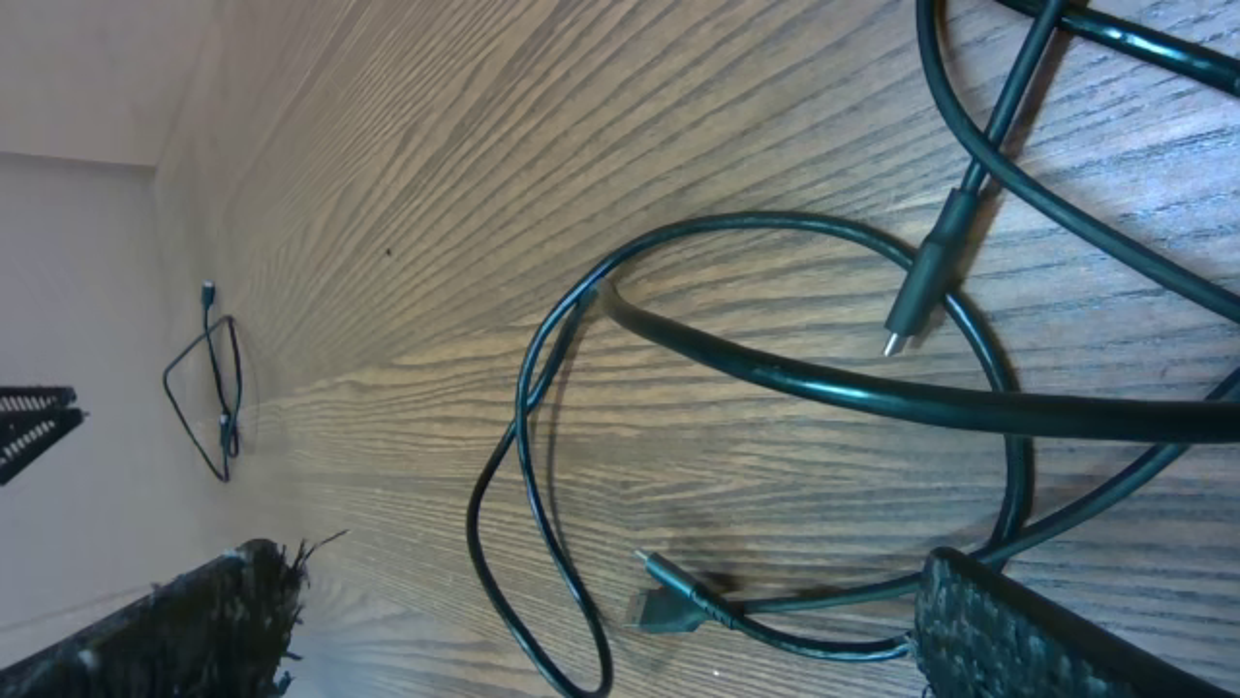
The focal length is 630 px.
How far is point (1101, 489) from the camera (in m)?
0.13
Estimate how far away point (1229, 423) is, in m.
0.07
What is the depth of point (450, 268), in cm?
32.5
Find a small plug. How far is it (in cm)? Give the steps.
Location: (932, 274)
Opposite edges: (894, 353), (971, 192)
Size in pixels = sqrt((971 - 894)**2 + (353 - 192)**2) = 178 px
Actual size ~ 4.0 cm
Distance from the camera = focal length * actual size / size in pixels = 630 * 4.0 / 178 = 14.2 cm
